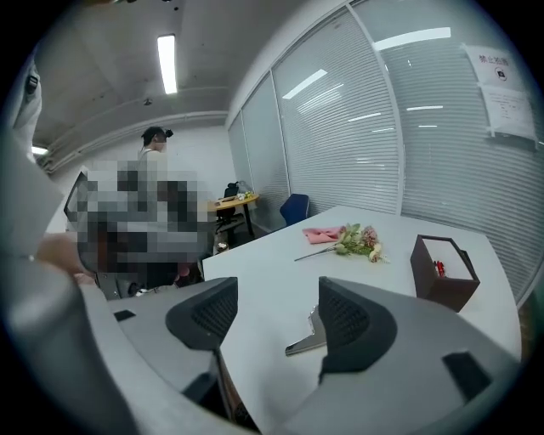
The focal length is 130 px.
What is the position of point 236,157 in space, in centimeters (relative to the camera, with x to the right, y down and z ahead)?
(-91.2, -143.4, 287.7)

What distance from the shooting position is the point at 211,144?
2881 mm

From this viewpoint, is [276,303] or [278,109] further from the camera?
[278,109]

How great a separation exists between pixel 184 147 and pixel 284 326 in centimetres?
384.6

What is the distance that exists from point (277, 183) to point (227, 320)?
1.72 meters

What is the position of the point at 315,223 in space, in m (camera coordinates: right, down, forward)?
(0.240, 0.035, 0.732)

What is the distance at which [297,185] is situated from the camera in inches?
54.19

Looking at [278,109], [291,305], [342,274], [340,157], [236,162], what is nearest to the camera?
[291,305]

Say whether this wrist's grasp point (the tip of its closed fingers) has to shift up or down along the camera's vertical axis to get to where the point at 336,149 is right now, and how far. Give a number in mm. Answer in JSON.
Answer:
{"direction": "up", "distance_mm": 574}

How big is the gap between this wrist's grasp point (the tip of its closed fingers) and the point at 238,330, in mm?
238

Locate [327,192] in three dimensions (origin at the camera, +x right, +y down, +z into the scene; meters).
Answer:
(0.463, -0.216, 1.069)

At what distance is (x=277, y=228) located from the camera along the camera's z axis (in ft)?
6.94

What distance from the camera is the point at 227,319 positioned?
0.07 metres

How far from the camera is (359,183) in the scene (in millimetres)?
804

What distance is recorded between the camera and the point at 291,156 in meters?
1.33

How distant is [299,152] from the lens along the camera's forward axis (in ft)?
3.95

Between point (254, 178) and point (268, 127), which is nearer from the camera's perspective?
point (268, 127)

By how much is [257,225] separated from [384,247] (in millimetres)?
2670

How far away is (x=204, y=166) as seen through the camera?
2949 millimetres

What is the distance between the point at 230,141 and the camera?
2.93 metres

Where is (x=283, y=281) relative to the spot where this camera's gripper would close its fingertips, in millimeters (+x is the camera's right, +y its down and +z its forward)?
(33, 138, 250)

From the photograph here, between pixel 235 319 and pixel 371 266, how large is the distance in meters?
0.41

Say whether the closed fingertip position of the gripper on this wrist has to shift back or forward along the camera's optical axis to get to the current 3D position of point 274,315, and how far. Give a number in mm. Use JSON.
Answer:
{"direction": "forward", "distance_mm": 148}

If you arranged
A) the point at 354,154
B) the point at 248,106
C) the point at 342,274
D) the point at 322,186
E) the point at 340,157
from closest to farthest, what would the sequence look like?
the point at 342,274, the point at 354,154, the point at 340,157, the point at 322,186, the point at 248,106

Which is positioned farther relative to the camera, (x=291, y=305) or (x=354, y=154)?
(x=354, y=154)

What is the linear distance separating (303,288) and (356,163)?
875mm

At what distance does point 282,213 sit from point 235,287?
55.77 inches
